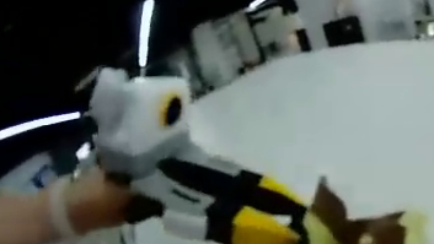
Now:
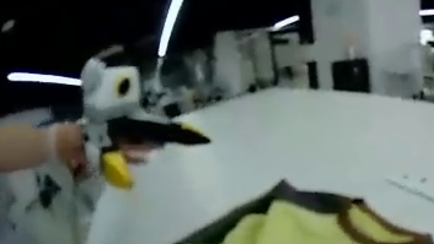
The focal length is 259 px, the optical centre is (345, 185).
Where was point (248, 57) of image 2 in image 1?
[231, 42]
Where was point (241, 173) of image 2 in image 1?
[292, 125]
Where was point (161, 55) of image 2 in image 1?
[143, 65]
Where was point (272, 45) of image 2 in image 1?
[251, 26]
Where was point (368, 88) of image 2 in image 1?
[364, 43]
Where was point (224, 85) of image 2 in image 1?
[212, 75]
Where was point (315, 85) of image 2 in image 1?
[309, 50]
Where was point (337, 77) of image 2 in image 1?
[331, 38]
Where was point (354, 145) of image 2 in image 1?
[392, 81]
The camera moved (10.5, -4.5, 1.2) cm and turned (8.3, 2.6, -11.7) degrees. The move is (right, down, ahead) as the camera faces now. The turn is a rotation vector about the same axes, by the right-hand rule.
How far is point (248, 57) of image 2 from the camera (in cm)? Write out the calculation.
Same point in image 1: (231, 42)
Lens distortion: too large to triangulate
Depth ≈ 494.6 cm
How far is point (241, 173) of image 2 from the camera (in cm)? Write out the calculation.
Same point in image 1: (292, 125)
Lens distortion: too large to triangulate
Depth ≈ 51.0 cm
